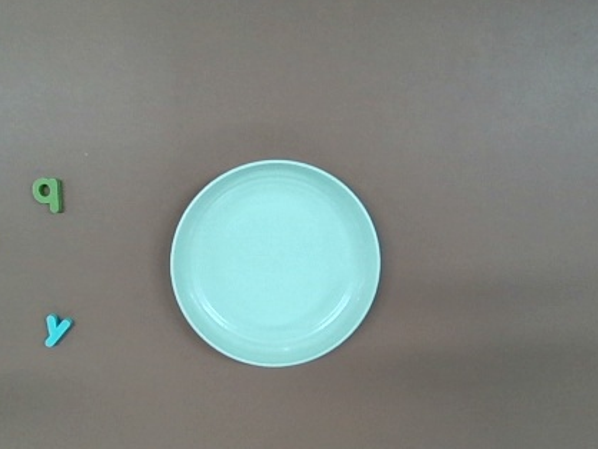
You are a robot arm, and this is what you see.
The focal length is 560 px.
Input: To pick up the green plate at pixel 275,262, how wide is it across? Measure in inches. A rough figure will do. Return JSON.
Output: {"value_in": 8}
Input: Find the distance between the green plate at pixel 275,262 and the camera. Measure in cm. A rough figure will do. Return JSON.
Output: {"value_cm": 55}
